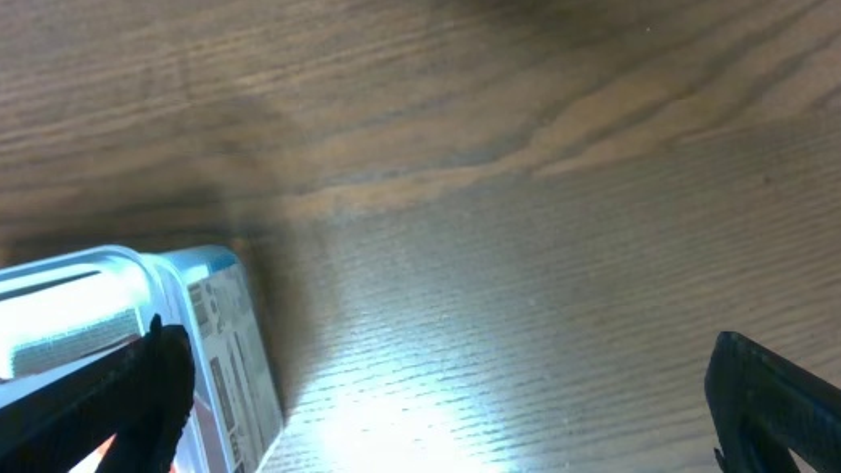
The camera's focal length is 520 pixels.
- How far left or right of the fingertips is the container at 29,314? Round it.
- 18 centimeters to the left.
- how far forward along the gripper's axis is the container at 29,314 relative to the finger tips
Round it.
- 10 centimeters.
